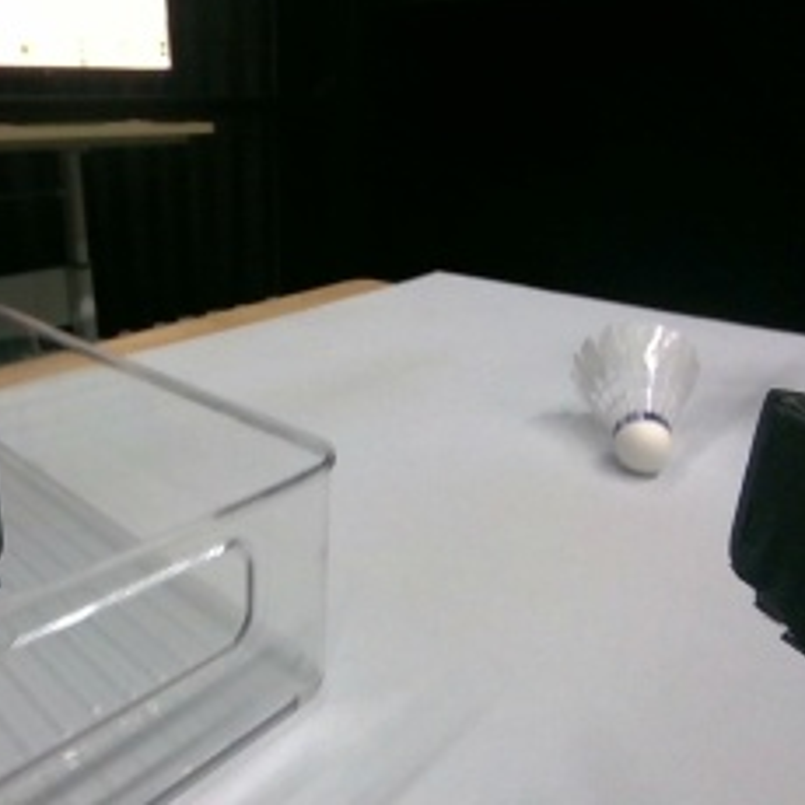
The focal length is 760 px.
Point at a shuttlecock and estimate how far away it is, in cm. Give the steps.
Position in the image: (635, 365)
Opposite edges: (576, 373), (679, 408)
Span in pixels = √((679 − 576)² + (408 − 373)²) = 109 px
Real span ≈ 5.4 cm
Distance = focal length × real span / span in pixels = 760 × 5.4 / 109 = 37.7 cm
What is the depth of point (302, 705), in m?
0.223
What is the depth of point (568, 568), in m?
0.290
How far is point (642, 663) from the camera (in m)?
0.241
